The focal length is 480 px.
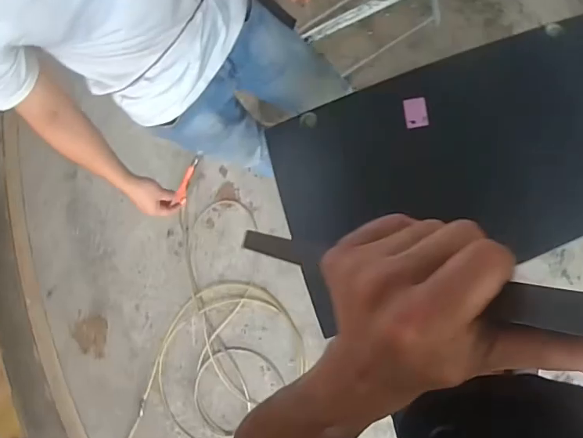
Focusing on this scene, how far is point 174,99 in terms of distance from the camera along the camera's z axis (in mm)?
839

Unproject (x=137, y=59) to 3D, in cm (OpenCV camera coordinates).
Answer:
(-27.3, -24.4, 74.4)

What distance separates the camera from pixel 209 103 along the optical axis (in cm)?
92.2

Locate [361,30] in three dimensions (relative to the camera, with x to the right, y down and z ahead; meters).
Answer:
(0.249, -0.755, 1.838)

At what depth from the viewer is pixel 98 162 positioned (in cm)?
86.1

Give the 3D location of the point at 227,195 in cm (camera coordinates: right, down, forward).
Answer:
(-22.6, -7.6, 167.7)

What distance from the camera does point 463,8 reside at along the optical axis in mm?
1488

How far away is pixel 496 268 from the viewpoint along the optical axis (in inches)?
7.09

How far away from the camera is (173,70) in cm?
80.1

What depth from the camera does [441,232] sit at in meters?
0.209

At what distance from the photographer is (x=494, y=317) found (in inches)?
7.55

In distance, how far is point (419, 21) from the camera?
153.9cm
